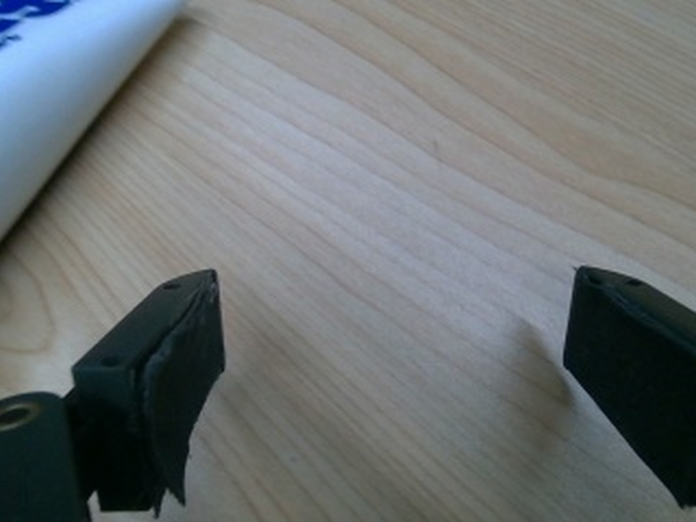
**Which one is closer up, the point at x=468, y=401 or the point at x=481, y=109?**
The point at x=468, y=401.

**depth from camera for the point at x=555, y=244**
Approx. 4.7 inches.

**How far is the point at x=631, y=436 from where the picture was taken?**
Approx. 2.9 inches.

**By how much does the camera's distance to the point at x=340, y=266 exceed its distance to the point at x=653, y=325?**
Approx. 1.9 inches.

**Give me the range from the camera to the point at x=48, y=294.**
Approx. 4.6 inches.

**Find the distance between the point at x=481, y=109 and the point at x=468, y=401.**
Approx. 3.2 inches.

